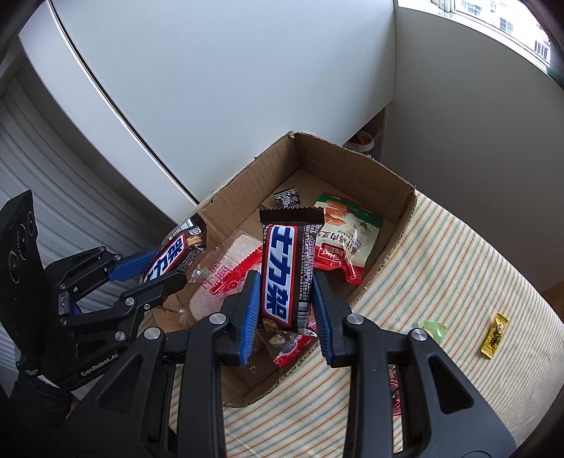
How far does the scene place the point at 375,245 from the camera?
214 millimetres

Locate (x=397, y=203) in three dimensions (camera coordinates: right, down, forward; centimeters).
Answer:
(11.8, -2.0, 20.4)

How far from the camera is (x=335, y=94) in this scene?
357 mm

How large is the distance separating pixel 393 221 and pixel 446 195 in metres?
0.61

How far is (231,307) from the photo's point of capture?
0.292 ft

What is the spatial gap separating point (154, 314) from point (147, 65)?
0.24 metres

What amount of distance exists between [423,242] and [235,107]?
0.28 meters

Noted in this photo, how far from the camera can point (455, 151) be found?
18.59 inches

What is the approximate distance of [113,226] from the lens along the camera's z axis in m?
0.32

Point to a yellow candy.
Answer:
(494, 335)

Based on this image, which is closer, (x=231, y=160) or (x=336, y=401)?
(x=336, y=401)

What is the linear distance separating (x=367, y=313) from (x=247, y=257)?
0.420ft

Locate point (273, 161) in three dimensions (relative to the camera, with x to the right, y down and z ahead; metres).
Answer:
(-0.011, -0.073, 0.253)

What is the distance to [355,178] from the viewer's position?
0.23 meters

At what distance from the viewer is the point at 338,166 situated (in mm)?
238

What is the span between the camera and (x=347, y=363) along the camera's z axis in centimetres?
6.5

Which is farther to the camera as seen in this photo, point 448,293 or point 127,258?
point 448,293

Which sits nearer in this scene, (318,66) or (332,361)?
(332,361)
